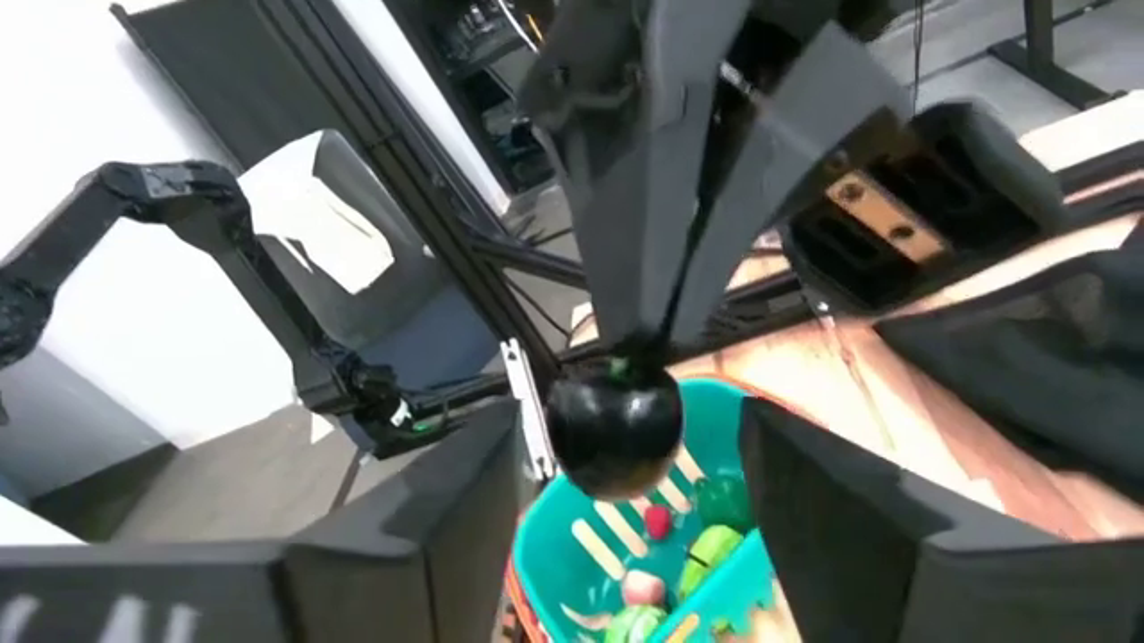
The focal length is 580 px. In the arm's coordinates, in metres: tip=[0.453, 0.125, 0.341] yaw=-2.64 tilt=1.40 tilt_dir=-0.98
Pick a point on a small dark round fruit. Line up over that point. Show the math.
Small dark round fruit: pixel (614, 411)
Spot straight below the gripper: (639, 420)
Offset right in the picture ≈ 0.000 m
Offset up in the picture ≈ -0.007 m
Picture right, in the arm's axes = (cos(yaw), sin(yaw)) = (cos(-2.64), sin(-2.64)) = (-0.877, -0.481)
Picture up, in the arm's axes = (-sin(yaw), cos(yaw)) = (0.481, -0.877)
Move = offset right × picture right + offset up × picture up = 0.000 × (-0.877, -0.481) + (-0.007) × (0.481, -0.877) = (-0.003, 0.006) m
New position = tip + move = (0.453, 0.125) + (-0.003, 0.006) = (0.450, 0.131) m
Distance to move = √((-0.003)² + 0.006²) = 0.007 m
Lined up before the move (within 0.02 m)? 0.007 < 0.02, so yes
